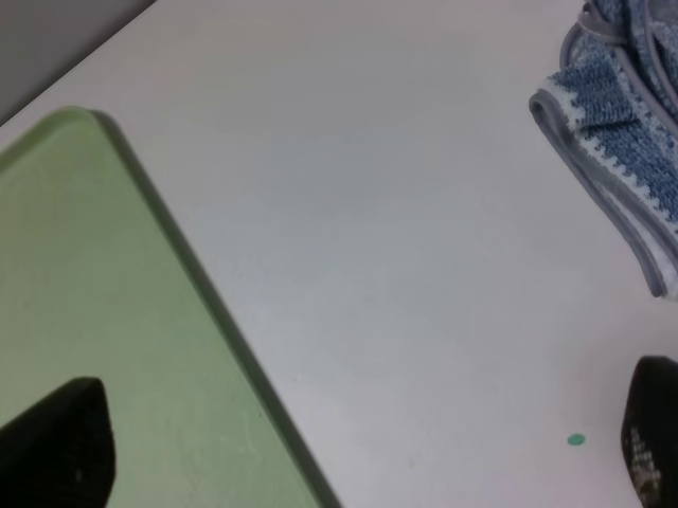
Could you estimate how far the surface at [287, 249] is from the camera in centimetres? A rough figure will do. Answer: approximately 43 centimetres
Could you estimate how far the surface at [193, 239] is from the camera in centimetres? A rough figure will do. Answer: approximately 45 centimetres
Could you estimate how far the surface at [672, 220] is from the camera in centimetres? A rough figure will do. Answer: approximately 32 centimetres
Could you estimate how far the surface at [48, 101] is from the camera in centimetres? A rough figure will do. Answer: approximately 54 centimetres
Could you estimate how far the surface at [313, 176] is from the camera in centimetres? A rough figure will do. Answer: approximately 43 centimetres
